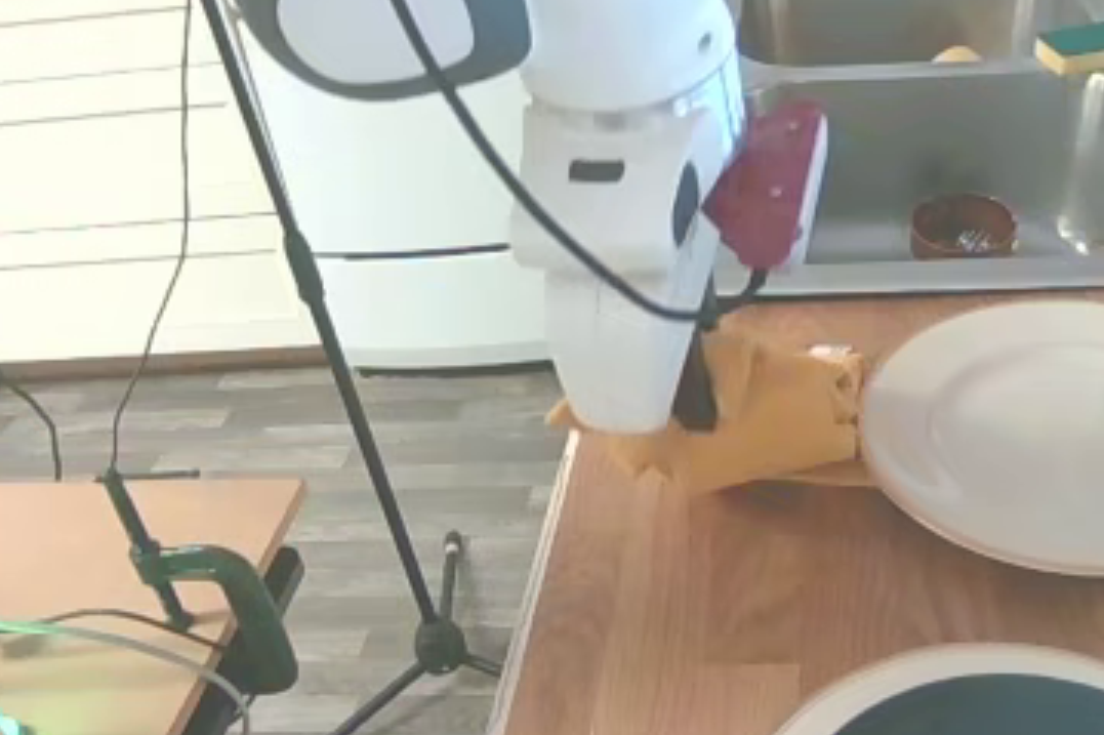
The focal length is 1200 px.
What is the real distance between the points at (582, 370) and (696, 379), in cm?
12.6
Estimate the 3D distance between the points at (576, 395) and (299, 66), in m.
0.16
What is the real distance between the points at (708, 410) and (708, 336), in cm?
4.2
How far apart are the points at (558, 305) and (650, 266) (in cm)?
4.3
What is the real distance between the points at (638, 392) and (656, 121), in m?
0.10
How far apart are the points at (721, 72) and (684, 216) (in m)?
0.06
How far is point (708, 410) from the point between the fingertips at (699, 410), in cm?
1.9
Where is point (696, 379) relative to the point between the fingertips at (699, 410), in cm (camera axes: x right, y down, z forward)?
-0.2, -1.9, -4.0
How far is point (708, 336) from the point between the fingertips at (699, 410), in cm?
5.4
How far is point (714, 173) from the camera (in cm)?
47.3
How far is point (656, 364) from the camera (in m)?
0.46
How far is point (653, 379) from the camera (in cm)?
46.6
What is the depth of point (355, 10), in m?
0.41
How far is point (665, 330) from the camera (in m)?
0.49
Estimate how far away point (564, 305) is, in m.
0.46
